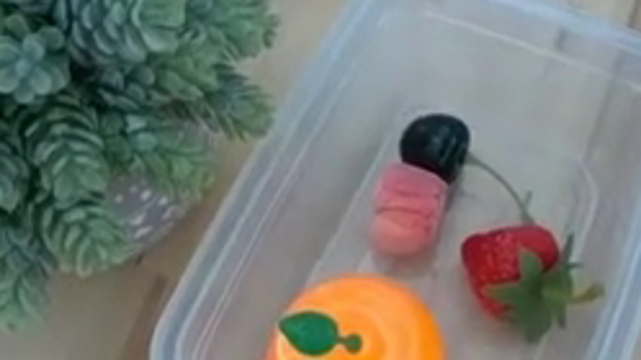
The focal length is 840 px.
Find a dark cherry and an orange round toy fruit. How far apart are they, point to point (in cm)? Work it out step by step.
Dark cherry: at (436, 135), depth ≈ 29.0 cm
Orange round toy fruit: at (356, 345), depth ≈ 23.2 cm
Gap in the image plane ≈ 7.1 cm
Depth gap = 29.0 - 23.2 = 5.8 cm
Straight-line distance = √(gap in the image plane² + depth gap²) = √(7.1² + 5.8²) = 9.2 cm
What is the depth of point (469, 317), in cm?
28.8
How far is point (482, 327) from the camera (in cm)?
28.6
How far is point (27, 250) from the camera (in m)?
0.216
